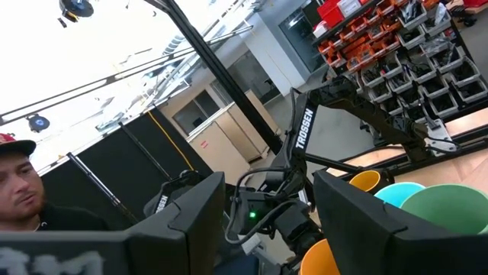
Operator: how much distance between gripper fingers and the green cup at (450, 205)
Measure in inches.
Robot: 11.7
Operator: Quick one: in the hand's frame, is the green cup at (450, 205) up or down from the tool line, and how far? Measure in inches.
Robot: down 4.6
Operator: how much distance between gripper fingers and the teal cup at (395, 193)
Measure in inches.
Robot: 14.1
